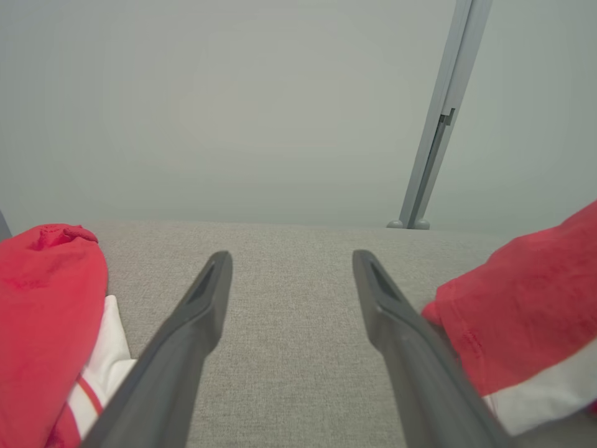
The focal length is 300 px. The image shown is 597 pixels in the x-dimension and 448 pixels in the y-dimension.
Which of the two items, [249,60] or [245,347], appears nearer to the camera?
[245,347]

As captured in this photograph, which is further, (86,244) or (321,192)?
(321,192)

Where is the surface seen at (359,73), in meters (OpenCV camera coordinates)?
(0.120, -0.294, 0.600)

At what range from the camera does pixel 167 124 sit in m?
0.617

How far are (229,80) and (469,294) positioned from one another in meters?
0.558

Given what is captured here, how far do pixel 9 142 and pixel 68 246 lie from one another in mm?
519

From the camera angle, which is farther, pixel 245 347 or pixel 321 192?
pixel 321 192

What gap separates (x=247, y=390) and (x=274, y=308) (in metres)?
0.079

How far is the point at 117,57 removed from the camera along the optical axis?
55.8cm

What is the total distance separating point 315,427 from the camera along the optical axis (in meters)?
0.180

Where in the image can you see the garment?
[572,292]

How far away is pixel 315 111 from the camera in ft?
2.056

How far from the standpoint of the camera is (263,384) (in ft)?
0.660

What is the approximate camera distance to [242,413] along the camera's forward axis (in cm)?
18.4

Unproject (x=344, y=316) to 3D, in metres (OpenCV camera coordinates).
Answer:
(0.041, 0.080, 0.262)

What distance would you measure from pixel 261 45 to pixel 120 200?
44.6cm

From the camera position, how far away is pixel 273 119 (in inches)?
24.73

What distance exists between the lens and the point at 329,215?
0.736 meters
